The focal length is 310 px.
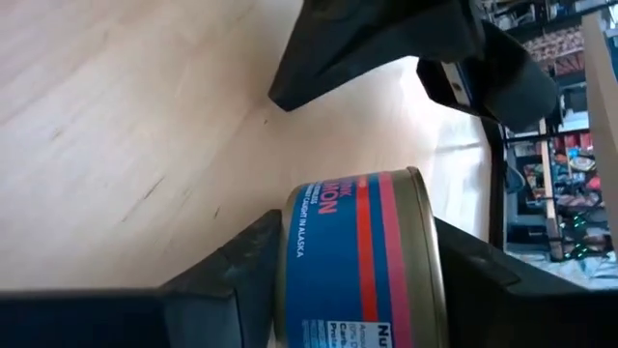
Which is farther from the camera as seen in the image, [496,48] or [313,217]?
[496,48]

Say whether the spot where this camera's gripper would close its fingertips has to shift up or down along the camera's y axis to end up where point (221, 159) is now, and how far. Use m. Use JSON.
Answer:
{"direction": "up", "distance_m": 0.024}

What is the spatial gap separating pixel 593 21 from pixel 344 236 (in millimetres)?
447

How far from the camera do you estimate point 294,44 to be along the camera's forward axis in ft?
0.408

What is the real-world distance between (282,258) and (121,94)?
0.067 metres

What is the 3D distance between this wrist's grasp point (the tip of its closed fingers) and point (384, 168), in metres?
0.123

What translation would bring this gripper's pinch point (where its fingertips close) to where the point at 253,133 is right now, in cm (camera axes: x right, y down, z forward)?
(-3.3, -3.5, 2.0)

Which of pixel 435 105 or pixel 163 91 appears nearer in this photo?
pixel 163 91

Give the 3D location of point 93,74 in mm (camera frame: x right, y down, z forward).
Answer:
(-60, -27, 86)

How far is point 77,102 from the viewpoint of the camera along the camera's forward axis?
0.082 meters

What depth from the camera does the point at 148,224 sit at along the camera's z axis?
93 mm

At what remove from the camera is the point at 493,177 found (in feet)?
1.779

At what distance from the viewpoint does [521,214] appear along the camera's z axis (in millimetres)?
2920

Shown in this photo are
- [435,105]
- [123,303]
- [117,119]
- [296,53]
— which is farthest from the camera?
[435,105]

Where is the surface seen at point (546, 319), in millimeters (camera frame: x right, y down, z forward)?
(37, 22, 48)

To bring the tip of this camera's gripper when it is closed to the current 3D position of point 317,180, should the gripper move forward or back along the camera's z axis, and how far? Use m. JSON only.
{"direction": "forward", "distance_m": 0.051}

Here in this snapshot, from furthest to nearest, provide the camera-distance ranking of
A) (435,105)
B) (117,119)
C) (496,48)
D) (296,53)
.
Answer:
(435,105) > (496,48) > (296,53) > (117,119)

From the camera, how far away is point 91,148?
0.084 m

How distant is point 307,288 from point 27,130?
7.8cm

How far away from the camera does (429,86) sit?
0.193 metres

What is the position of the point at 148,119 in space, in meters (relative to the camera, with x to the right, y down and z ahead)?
(-0.050, -0.017, 0.097)

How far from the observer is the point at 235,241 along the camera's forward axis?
0.257 feet

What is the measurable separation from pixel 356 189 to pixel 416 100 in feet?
0.728

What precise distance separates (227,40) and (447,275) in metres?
0.113

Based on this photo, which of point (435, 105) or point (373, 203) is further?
point (435, 105)

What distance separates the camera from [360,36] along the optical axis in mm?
122

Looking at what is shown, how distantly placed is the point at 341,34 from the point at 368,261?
0.084m
